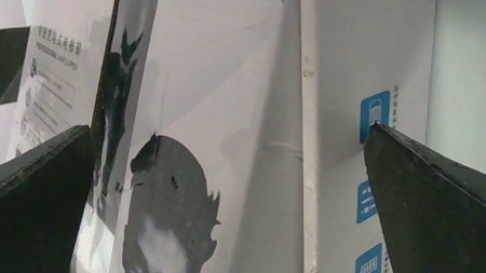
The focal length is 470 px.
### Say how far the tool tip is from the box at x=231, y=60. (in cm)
2.4 centimeters

